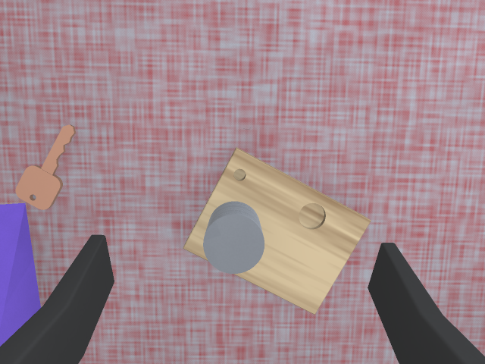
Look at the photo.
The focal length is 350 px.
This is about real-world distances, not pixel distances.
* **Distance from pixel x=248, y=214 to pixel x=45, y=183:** 132 mm
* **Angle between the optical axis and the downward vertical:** 8°
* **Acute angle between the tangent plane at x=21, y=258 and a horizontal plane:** 90°
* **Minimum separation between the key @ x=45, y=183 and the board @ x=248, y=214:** 86 mm
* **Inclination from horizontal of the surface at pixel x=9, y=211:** 32°
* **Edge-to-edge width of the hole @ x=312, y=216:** 17 mm
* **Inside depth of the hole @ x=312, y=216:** 4 mm
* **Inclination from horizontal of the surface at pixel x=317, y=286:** 0°
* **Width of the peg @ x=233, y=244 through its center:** 32 mm
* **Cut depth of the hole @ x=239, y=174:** 8 mm
